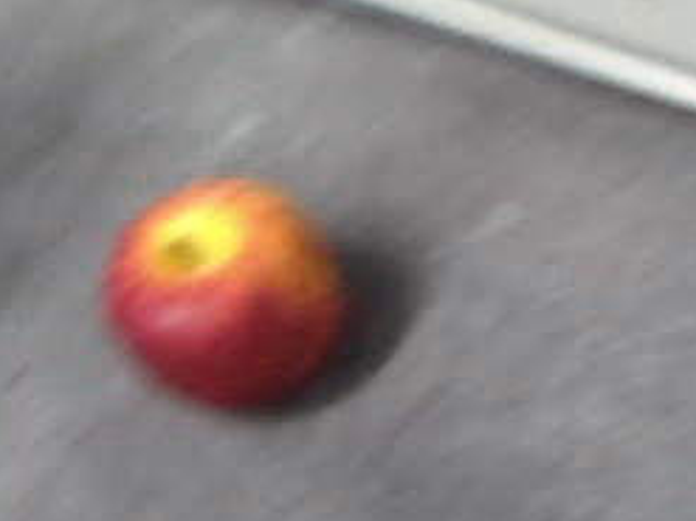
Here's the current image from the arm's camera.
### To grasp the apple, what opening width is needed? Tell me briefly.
The real-world width of the apple is close to 70 mm.

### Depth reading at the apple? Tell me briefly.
Relative to the camera, the apple sits at a depth of 390 mm.

